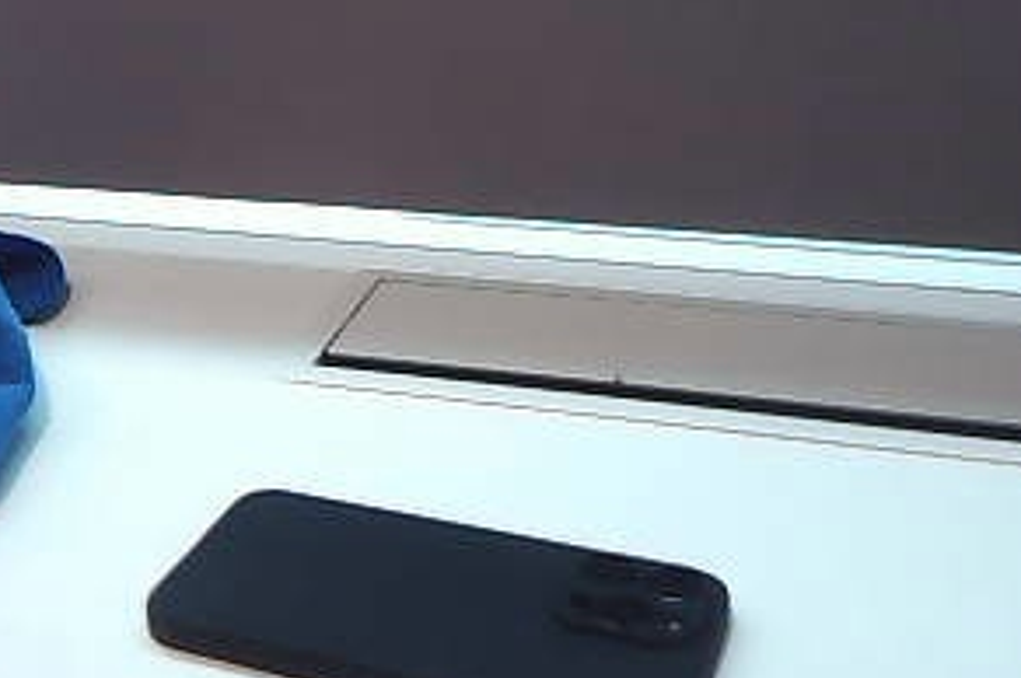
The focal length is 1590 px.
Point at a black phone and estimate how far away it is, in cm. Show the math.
Location: (473, 623)
Opposite edges: (185, 553), (710, 674)
Apparent size = √((710 − 185)² + (674 − 553)²) = 539 px
True size ≈ 16.3 cm
Distance = focal length × true size / apparent size = 1590 × 16.3 / 539 = 48.1 cm
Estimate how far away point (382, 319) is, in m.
0.69
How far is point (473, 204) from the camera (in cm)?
74.2
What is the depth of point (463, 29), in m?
0.71
